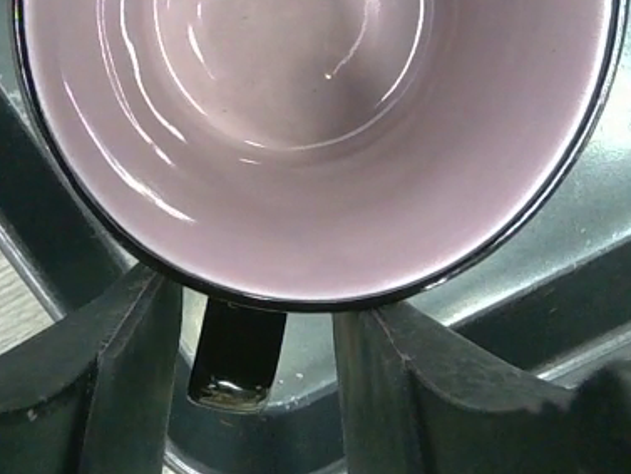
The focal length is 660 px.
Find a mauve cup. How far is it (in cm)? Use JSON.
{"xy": [320, 10], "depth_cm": 13.5}
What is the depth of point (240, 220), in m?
0.116
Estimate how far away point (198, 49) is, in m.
0.132
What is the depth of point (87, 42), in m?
0.112
